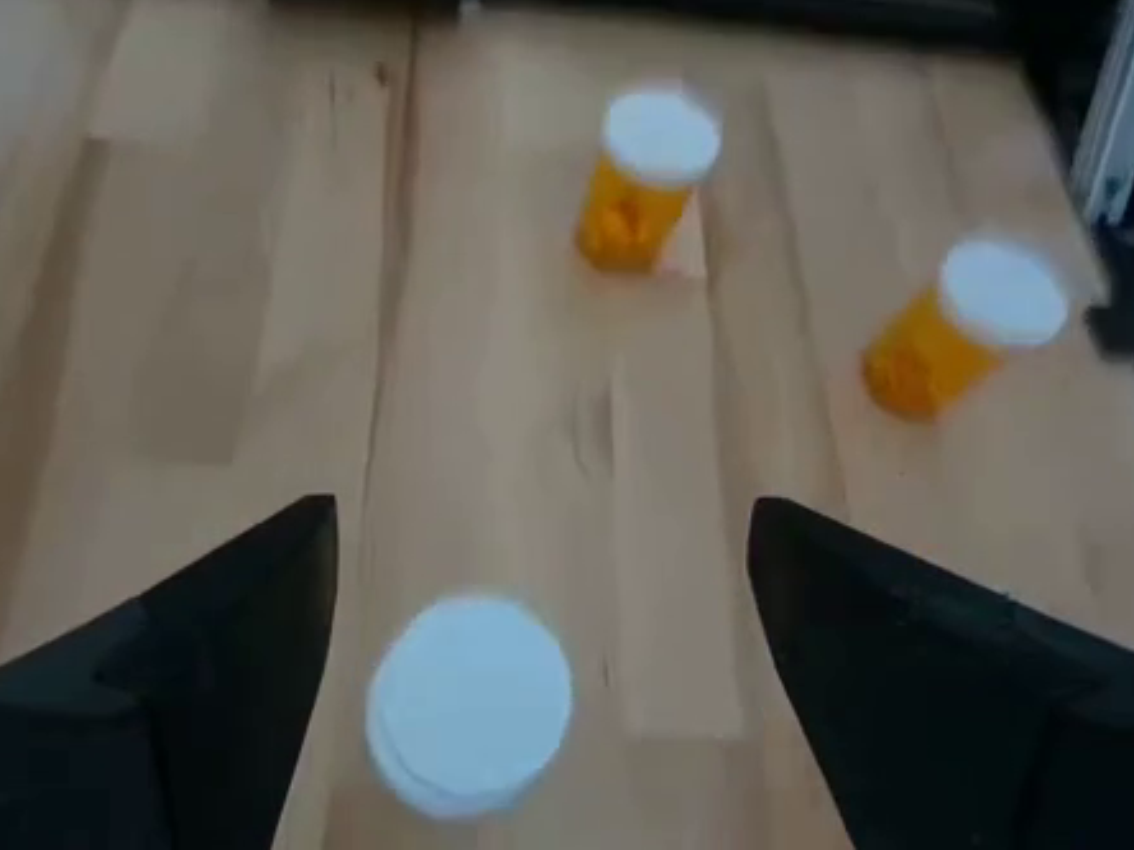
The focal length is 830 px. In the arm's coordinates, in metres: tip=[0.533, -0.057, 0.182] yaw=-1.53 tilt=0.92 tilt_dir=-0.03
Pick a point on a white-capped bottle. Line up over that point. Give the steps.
White-capped bottle: pixel (471, 700)
Where the gripper would land: (492, 699)
Offset right in the image ≈ -0.005 m
Offset up in the image ≈ 0.000 m
Image right, in the arm's axes = (cos(yaw), sin(yaw)) = (cos(-1.53), sin(-1.53)) = (0.041, -0.999)
Image up, in the arm's axes = (-sin(yaw), cos(yaw)) = (0.999, 0.041)
Move = offset right * image right + offset up * image up = -0.005 * (0.041, -0.999) + 0.000 * (0.999, 0.041) = (0.000, 0.005) m
New position = tip + move = (0.533, -0.057) + (0.000, 0.005) = (0.533, -0.052) m
Distance to move = sqrt(0.000^2 + 0.005^2) = 0.005 m
Already lined up (within 0.02 m)? 0.005 < 0.02, so yes
